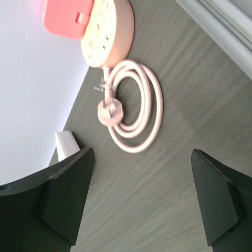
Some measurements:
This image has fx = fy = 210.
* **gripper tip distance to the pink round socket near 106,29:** 188 mm
